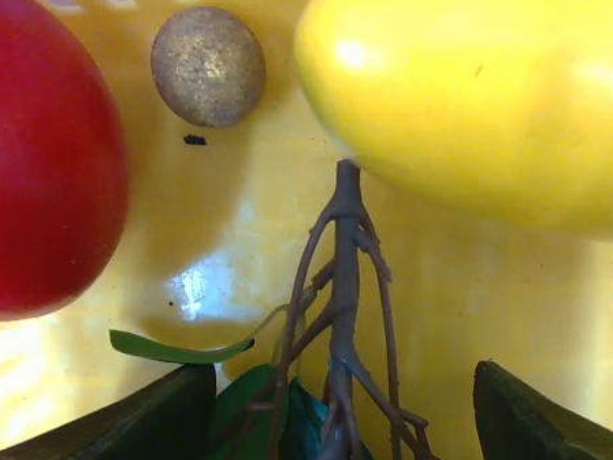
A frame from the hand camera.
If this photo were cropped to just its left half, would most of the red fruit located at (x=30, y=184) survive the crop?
yes
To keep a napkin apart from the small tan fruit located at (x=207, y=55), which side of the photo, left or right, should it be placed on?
right
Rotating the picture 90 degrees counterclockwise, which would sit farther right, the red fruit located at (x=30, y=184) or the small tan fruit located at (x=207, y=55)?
the red fruit
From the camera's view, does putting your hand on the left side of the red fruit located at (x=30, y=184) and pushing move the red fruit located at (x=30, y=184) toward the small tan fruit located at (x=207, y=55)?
yes
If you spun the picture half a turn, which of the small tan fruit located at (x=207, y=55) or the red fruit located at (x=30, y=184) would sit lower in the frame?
the small tan fruit
